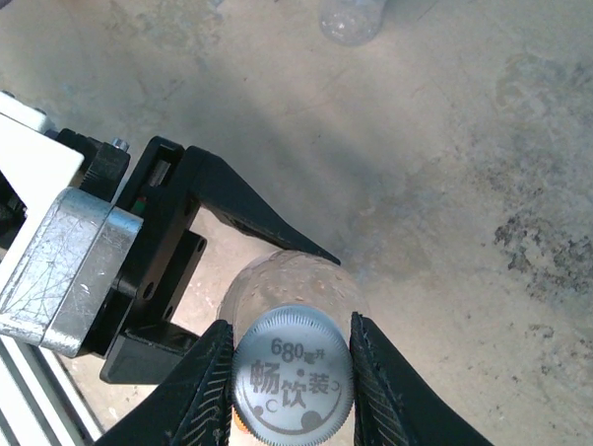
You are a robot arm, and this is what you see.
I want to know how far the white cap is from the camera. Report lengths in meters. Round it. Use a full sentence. The camera's distance to the white cap comes out to 0.09 metres.
